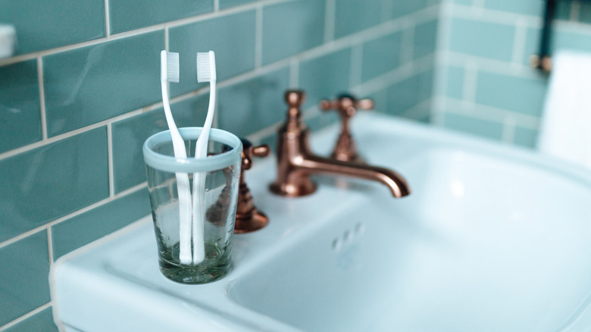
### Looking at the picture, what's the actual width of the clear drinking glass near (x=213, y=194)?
7.2 cm.

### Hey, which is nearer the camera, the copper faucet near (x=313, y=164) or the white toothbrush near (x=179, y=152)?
The white toothbrush.

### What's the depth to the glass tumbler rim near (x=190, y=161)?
84.0 cm.

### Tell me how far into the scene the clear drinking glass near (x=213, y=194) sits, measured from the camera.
86.9 cm.

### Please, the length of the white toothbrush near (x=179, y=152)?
17.9 cm.

